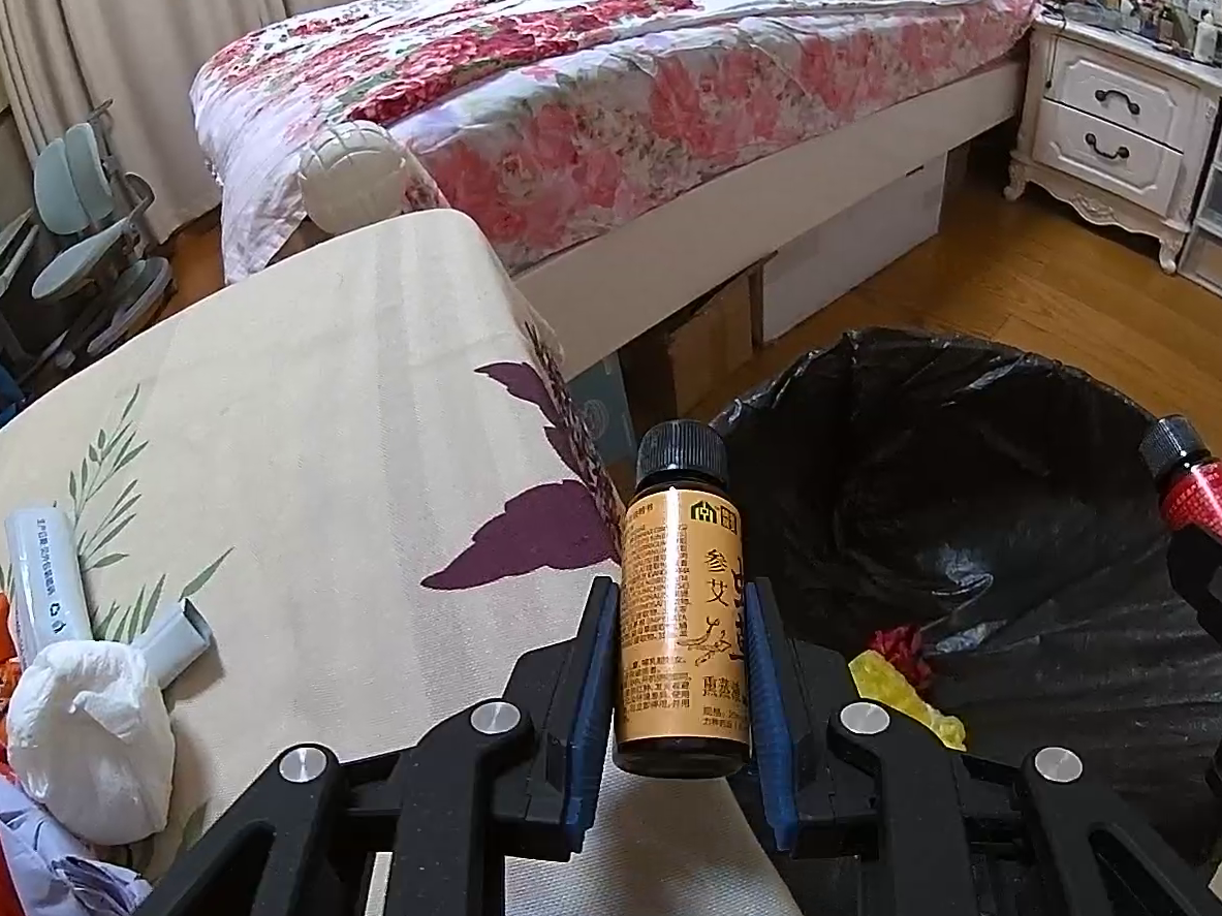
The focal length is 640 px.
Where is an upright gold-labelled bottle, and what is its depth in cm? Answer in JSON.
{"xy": [682, 642], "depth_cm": 9.9}
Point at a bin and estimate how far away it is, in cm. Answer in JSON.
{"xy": [949, 498], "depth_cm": 31.9}
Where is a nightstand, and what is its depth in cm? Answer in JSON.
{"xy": [1115, 125], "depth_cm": 116.6}
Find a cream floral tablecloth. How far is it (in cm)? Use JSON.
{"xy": [320, 416], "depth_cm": 18.7}
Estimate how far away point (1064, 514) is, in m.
0.283
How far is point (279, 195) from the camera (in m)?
0.446
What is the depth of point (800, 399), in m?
0.278
